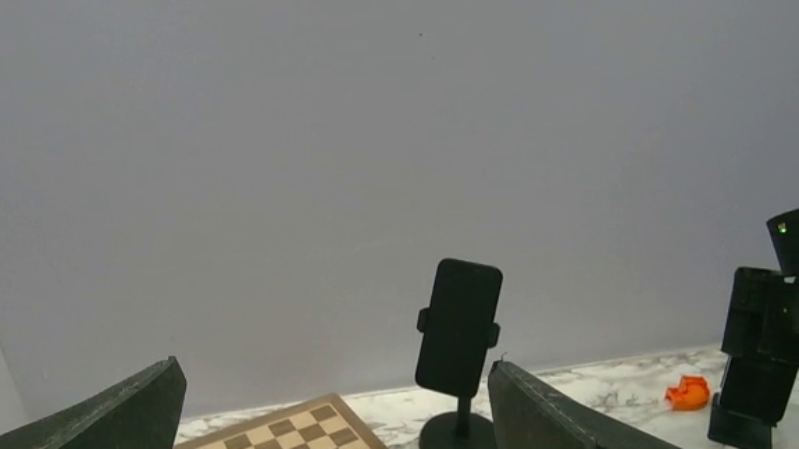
Does the TCP fall short of the black phone after 60 centimetres along its heading? True or false?
false

The black phone, left or right of the fingertips, and how much? Reply in plain English.
The lateral shift required before the jaws line up with the black phone is 11.3 centimetres right.

